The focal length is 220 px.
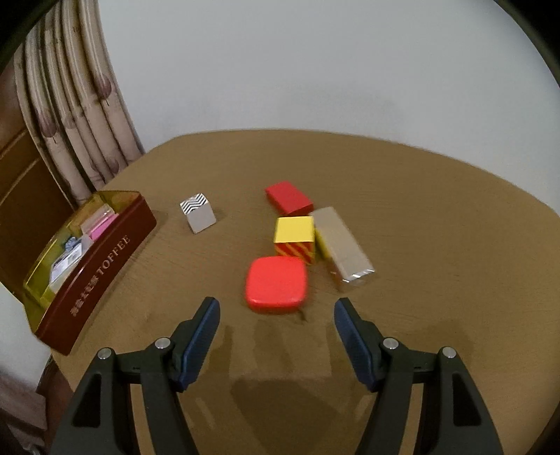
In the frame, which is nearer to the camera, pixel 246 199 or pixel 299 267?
pixel 299 267

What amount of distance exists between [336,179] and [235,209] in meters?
0.133

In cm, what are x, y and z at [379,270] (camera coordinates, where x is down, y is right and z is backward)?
(2.4, 8.5, -16.5)

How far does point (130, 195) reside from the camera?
0.794 ft

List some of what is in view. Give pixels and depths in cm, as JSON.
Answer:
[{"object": "yellow striped cube", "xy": [295, 238], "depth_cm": 16.7}, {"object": "silver bar", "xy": [341, 243], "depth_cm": 17.0}, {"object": "red rounded case", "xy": [275, 282], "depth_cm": 15.8}, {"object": "white zigzag cube", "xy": [198, 212], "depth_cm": 22.1}, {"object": "toffee tin", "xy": [102, 266], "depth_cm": 19.1}, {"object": "flat block", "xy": [289, 198], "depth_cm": 22.8}]

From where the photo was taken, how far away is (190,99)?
0.515 meters

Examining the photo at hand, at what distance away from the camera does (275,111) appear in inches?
17.58

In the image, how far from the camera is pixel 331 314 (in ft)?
0.484

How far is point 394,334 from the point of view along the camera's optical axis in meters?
0.126

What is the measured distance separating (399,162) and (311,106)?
0.772 ft

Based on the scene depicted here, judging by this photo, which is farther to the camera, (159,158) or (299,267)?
(159,158)

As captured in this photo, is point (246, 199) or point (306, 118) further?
point (306, 118)

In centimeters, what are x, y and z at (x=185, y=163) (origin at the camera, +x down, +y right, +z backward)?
(-15.9, -18.7, -39.2)

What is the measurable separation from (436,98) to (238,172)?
1.260ft

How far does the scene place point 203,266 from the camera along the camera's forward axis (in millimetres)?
195

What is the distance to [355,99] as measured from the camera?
337 millimetres

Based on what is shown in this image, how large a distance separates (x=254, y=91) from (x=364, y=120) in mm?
266

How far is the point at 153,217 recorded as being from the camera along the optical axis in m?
0.255
